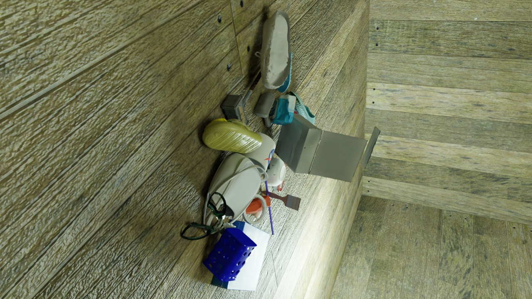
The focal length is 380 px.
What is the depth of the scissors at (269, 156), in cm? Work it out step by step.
Opposite edges: (261, 133), (266, 169)
True span across the view ≈ 12.1 cm
Span in the image = √((266 − 261)² + (169 − 133)²) = 36 px
Distance = focal length × true span / span in the image = 380 × 12.1 / 36 = 127.7 cm
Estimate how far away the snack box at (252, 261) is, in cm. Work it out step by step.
Opposite edges: (247, 223), (228, 289)
True span across the view ≈ 21.7 cm
Span in the image = √((247 − 228)² + (289 − 223)²) = 69 px
Distance = focal length × true span / span in the image = 380 × 21.7 / 69 = 119.5 cm
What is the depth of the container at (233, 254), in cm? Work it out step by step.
Opposite edges: (244, 232), (215, 276)
True span across the view ≈ 14.1 cm
Span in the image = √((244 − 215)² + (276 − 232)²) = 53 px
Distance = focal length × true span / span in the image = 380 × 14.1 / 53 = 101.1 cm
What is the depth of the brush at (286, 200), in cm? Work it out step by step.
Opposite edges: (261, 191), (299, 206)
True span across the view ≈ 14.0 cm
Span in the image = √((299 − 261)² + (206 − 191)²) = 41 px
Distance = focal length × true span / span in the image = 380 × 14.0 / 41 = 129.8 cm
